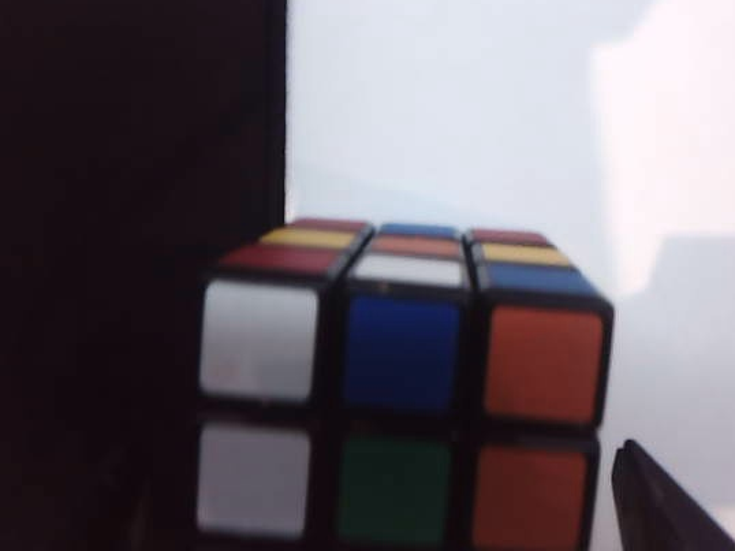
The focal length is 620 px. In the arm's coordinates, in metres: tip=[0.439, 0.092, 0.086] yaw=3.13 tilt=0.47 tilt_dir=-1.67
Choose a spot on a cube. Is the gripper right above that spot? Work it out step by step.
Cube: at (402, 387)
Spot straight below the gripper: (386, 462)
Offset right in the picture ≈ 0.003 m
Offset up in the picture ≈ 0.015 m
Picture right, in the arm's axes = (cos(yaw), sin(yaw)) = (cos(3.13), sin(3.13)) = (-1.000, 0.012)
Picture up, in the arm's axes = (-sin(yaw), cos(yaw)) = (-0.012, -1.000)
Move = offset right × picture right + offset up × picture up = 0.003 × (-1.000, 0.012) + 0.015 × (-0.012, -1.000) = (-0.003, -0.015) m
Target = tip + move = (0.439, 0.092) + (-0.003, -0.015) = (0.436, 0.077) m
Length of the move = √((-0.003)² + (-0.015)²) = 0.015 m
Lined up (within 0.02 m)? 0.015 < 0.02, so yes
